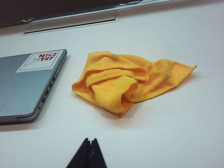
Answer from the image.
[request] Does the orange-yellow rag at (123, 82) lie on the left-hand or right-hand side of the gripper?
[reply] I'd say right.
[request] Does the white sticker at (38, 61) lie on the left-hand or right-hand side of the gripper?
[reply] I'd say left.
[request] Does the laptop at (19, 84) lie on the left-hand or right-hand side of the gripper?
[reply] I'd say left.
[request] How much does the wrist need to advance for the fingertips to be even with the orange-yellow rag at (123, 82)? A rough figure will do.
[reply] That'd be 17cm.
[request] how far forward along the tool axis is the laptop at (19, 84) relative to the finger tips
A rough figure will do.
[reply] Looks like 22cm.
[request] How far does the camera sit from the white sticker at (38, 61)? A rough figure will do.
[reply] Roughly 42cm from the viewpoint.
